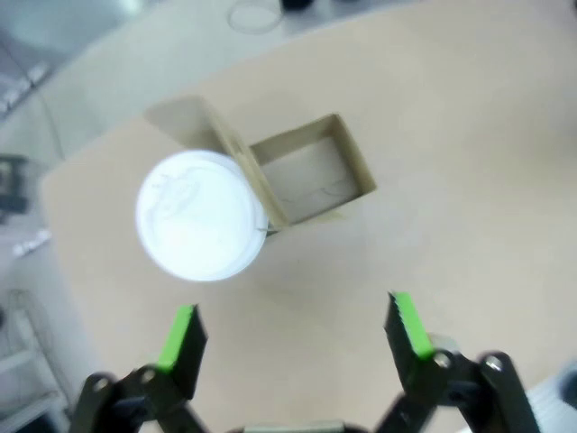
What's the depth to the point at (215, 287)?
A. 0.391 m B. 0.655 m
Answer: A. 0.391 m
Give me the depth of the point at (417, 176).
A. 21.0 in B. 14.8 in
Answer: B. 14.8 in
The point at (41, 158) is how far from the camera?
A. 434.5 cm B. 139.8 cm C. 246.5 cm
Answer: B. 139.8 cm
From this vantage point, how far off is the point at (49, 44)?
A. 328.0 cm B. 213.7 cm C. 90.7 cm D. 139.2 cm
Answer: D. 139.2 cm
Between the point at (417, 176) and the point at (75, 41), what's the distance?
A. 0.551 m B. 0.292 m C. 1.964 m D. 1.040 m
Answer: C. 1.964 m
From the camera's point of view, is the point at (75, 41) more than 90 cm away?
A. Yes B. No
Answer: A. Yes
